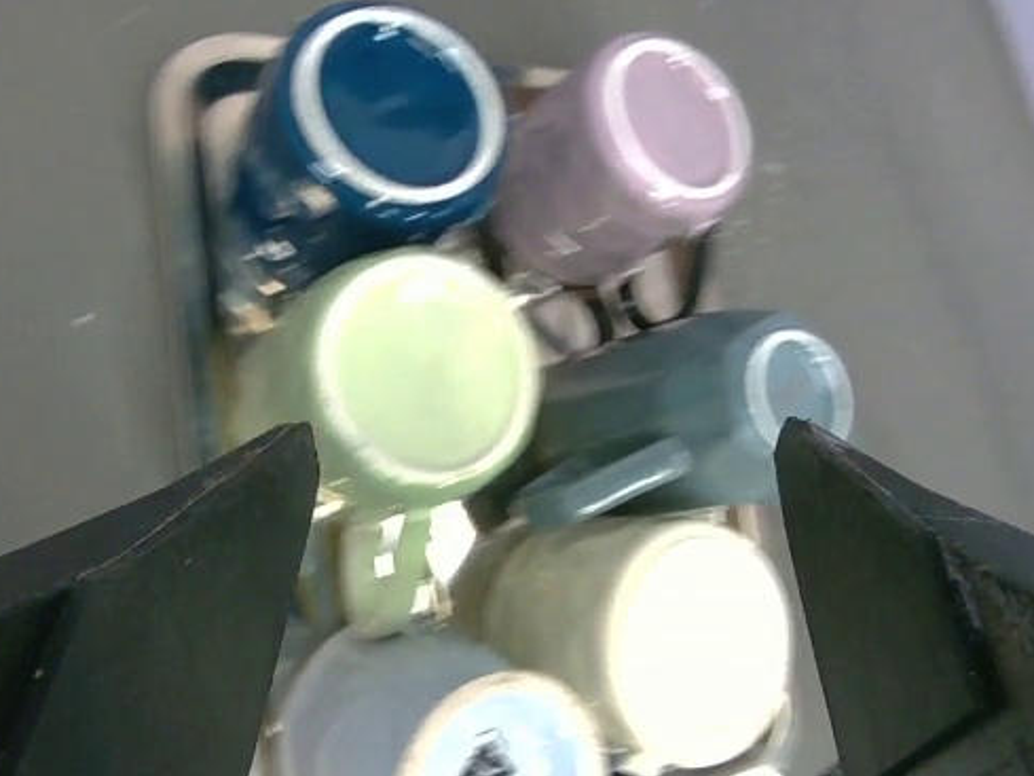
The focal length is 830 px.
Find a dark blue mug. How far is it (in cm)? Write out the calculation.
Location: (379, 123)
Edges: (237, 176), (495, 82)
Span in pixels = sqrt((495 - 237)^2 + (176 - 82)^2) = 275 px
Actual span: about 9.7 cm
Depth = focal length * actual span / span in pixels = 830 * 9.7 / 275 = 29.3 cm
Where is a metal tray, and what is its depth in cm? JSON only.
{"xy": [204, 83], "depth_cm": 32.2}
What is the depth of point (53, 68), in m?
0.303
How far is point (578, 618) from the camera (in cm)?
28.2
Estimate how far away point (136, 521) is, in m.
0.098
